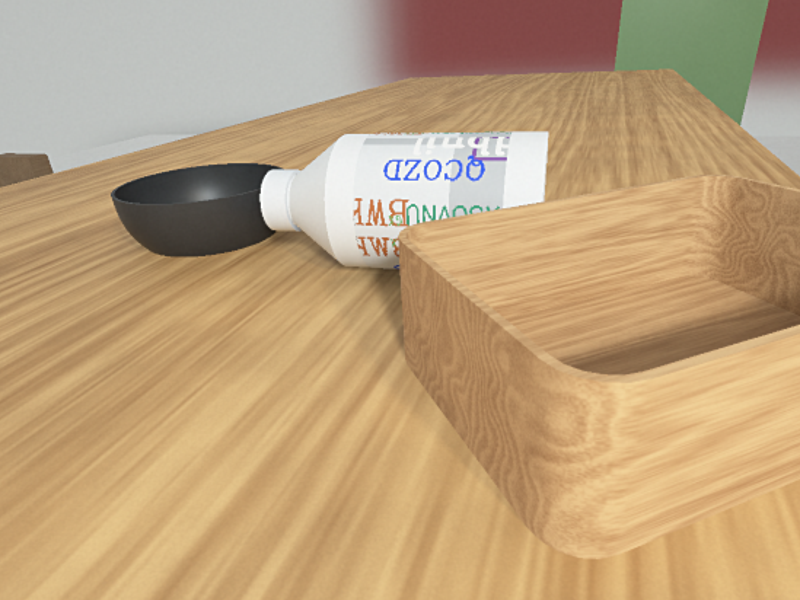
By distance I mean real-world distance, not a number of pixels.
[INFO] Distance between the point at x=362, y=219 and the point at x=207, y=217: 10 centimeters
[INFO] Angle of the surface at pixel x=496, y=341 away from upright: 0°
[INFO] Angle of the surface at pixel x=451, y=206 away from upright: 15°
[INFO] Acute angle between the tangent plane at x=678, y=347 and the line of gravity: 90°
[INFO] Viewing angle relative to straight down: 64°
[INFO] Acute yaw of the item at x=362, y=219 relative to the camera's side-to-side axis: 15°
